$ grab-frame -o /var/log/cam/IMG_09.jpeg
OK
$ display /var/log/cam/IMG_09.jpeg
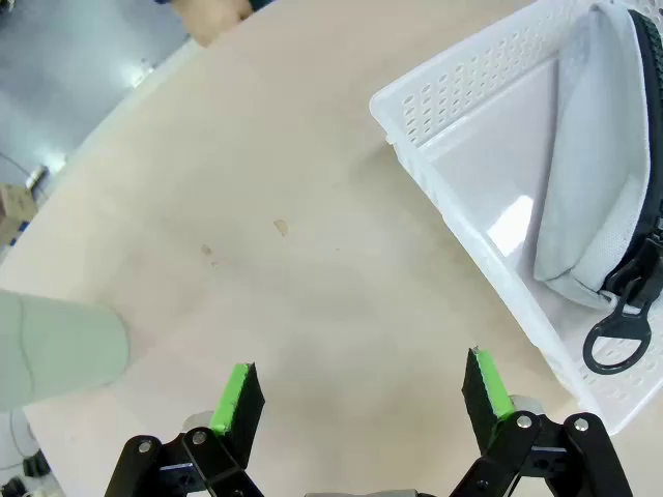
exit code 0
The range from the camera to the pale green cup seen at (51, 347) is 18.5 centimeters.
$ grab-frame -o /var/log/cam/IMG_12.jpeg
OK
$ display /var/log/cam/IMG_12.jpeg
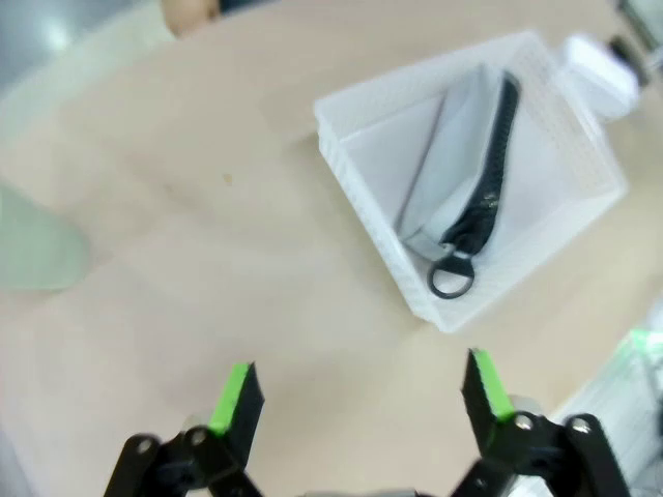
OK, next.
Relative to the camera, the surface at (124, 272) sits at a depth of 32.2 centimeters.
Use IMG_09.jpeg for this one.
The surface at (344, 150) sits 26.3 centimeters from the camera.
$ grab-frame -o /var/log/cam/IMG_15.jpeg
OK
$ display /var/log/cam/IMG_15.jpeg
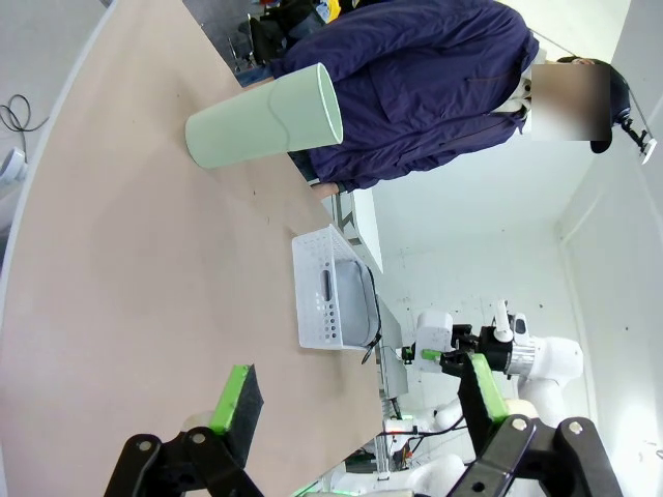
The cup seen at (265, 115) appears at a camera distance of 34.9 centimeters.
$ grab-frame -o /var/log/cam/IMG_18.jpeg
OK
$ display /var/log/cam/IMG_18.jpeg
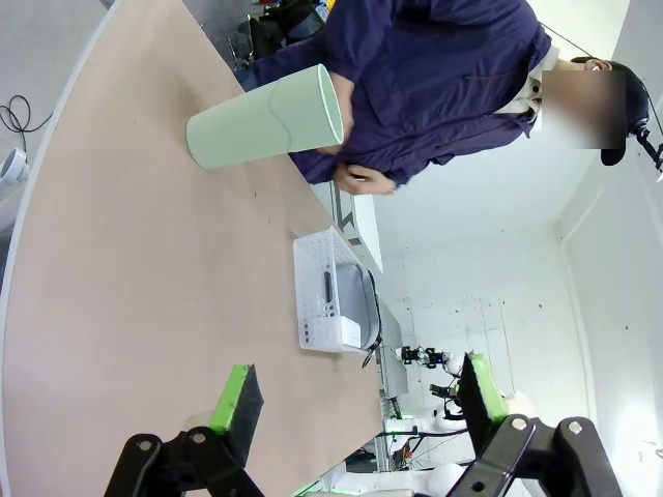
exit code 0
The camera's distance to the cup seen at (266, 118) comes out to 35.1 centimeters.
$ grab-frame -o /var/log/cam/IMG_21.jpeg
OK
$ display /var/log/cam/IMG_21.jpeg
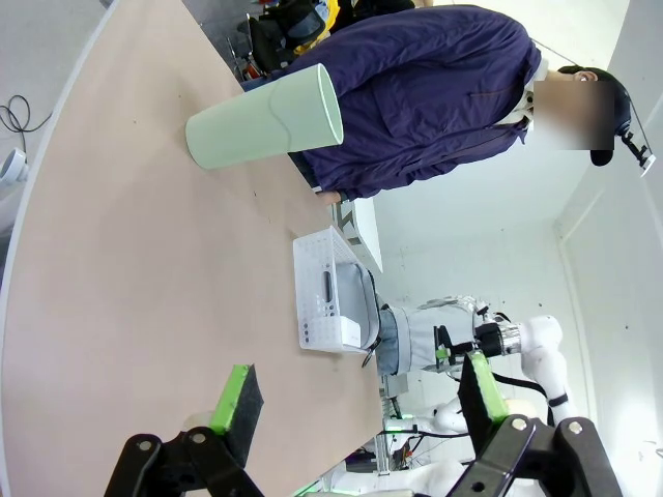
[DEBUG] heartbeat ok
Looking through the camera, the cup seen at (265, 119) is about 35.2 centimeters away.
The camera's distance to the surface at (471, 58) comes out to 65.8 centimeters.
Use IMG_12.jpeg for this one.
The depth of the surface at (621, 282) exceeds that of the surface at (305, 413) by 9.0 centimeters.
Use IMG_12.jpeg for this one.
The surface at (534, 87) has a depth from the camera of 38.5 centimeters.
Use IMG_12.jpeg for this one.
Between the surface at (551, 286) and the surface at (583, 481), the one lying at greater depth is the surface at (551, 286).
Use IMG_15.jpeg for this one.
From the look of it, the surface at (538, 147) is 259.1 centimeters from the camera.
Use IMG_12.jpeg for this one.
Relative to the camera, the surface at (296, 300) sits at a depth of 34.8 centimeters.
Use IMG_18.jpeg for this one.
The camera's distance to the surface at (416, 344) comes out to 341.6 centimeters.
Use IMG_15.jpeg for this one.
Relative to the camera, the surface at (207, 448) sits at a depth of 8.9 centimeters.
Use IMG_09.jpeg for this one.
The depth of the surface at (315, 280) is 25.4 centimeters.
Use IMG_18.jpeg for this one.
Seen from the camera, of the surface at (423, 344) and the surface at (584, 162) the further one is the surface at (423, 344).
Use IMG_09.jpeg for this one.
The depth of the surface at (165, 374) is 26.6 centimeters.
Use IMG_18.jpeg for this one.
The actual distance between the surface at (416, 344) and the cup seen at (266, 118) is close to 333.5 centimeters.
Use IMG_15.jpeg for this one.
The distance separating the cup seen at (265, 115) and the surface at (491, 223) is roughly 350.7 centimeters.
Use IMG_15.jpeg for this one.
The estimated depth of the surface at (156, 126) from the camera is 32.8 centimeters.
